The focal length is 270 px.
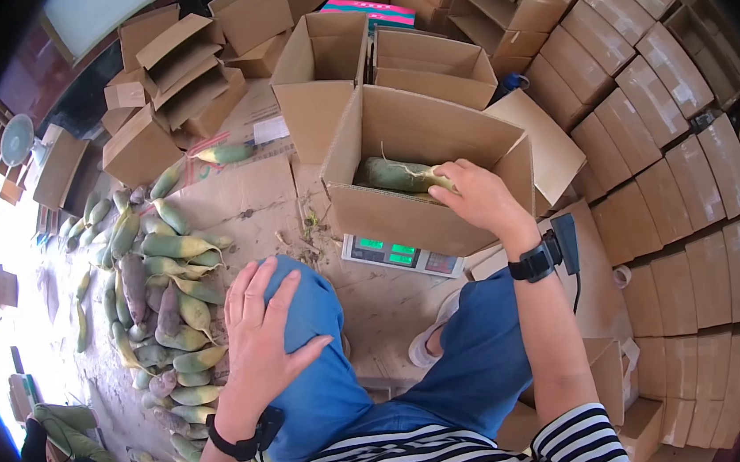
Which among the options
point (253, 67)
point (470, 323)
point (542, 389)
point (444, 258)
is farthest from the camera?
point (253, 67)

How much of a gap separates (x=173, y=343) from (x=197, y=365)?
0.305 ft

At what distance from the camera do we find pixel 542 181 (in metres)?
0.623

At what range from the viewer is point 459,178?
1.068ft

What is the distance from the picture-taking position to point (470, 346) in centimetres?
35.0

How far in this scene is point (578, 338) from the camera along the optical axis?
229 mm

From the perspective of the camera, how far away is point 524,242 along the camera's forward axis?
27.0cm

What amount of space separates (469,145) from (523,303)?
0.385m

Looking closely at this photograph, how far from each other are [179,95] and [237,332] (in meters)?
0.875

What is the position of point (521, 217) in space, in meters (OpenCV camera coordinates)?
(0.173, -0.017, 0.278)

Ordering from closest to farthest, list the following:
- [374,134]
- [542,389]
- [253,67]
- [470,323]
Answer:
1. [542,389]
2. [470,323]
3. [374,134]
4. [253,67]

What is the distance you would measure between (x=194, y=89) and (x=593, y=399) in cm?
121.0

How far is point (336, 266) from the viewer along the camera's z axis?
2.436ft

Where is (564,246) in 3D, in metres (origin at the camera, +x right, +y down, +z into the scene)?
(0.223, 0.015, 0.255)

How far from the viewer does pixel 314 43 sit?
27.59 inches

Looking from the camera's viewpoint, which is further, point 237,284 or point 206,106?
point 206,106

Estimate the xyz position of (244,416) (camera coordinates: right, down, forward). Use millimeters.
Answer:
(-131, 185, 207)

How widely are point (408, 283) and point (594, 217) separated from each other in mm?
826

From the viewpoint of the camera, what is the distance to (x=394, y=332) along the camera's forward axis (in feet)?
2.286

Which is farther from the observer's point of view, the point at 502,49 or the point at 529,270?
the point at 502,49

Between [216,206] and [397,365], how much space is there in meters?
0.712

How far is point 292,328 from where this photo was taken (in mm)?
254

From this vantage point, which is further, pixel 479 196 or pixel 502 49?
pixel 502 49
